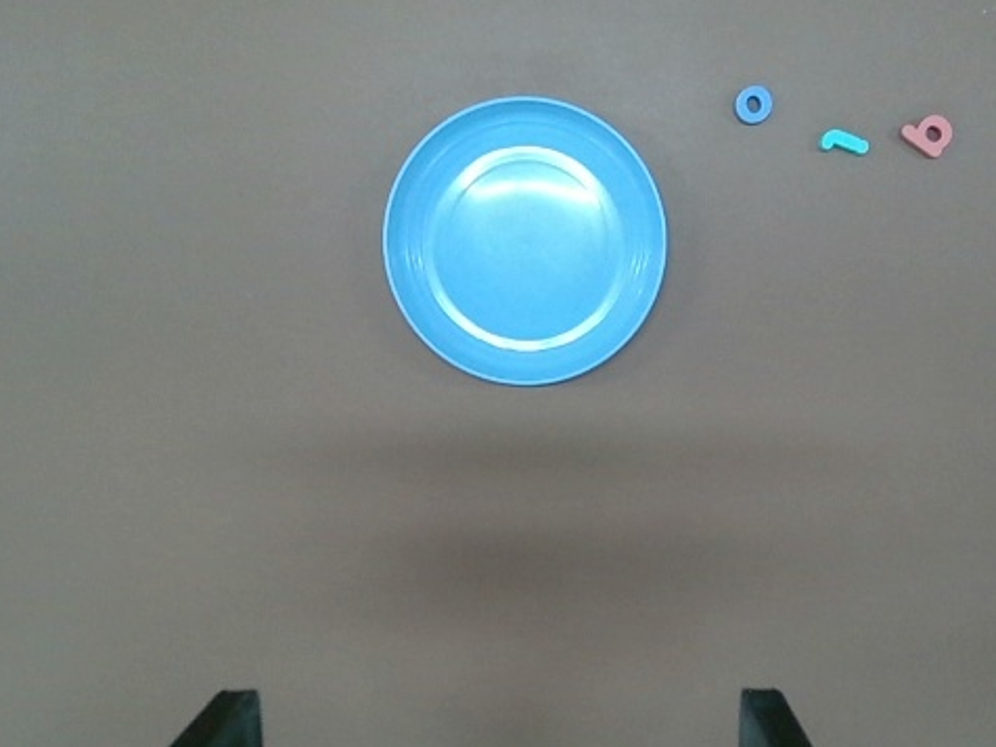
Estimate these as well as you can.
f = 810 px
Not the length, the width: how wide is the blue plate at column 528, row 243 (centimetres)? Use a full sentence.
The blue plate at column 528, row 243 has a width of 19.8 cm.

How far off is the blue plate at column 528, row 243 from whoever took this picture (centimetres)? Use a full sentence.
Along the camera's viewing axis, the blue plate at column 528, row 243 is 58.2 cm out.

